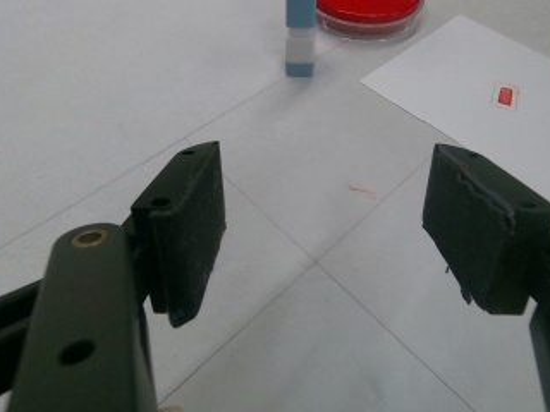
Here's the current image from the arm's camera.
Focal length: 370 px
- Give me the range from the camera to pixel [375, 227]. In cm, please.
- 15.8 cm
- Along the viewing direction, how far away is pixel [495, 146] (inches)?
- 7.1 in
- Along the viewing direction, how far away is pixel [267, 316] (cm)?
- 13.9 cm
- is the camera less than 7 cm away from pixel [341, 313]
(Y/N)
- N
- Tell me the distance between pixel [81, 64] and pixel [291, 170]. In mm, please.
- 142 mm
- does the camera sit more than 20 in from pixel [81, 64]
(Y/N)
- N
